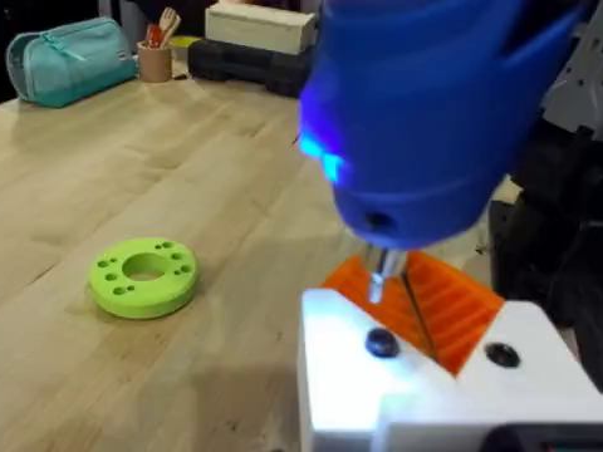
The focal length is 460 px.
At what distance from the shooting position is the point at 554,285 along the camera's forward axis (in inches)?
17.14

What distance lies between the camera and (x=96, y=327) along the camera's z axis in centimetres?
35.0

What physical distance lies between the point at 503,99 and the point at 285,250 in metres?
0.388

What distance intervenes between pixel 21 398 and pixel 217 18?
75.2cm

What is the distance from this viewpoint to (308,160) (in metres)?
0.632

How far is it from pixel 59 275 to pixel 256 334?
18.2cm

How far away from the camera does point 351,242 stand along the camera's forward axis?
48.6 centimetres

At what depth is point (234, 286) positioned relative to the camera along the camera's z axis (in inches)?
16.07

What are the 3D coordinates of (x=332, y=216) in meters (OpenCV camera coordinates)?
(0.035, -0.011, 0.523)

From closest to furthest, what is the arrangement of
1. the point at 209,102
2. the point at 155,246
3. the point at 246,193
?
the point at 155,246 < the point at 246,193 < the point at 209,102

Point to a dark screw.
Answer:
(381, 344)

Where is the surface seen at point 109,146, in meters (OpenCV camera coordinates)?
(-0.254, -0.105, 0.596)

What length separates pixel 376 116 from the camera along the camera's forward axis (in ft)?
0.263

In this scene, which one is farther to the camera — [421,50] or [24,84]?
[24,84]

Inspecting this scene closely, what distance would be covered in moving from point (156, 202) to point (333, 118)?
1.472ft

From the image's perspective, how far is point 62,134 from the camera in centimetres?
60.6

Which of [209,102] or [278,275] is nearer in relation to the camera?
[278,275]

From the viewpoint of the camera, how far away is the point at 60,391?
302 millimetres
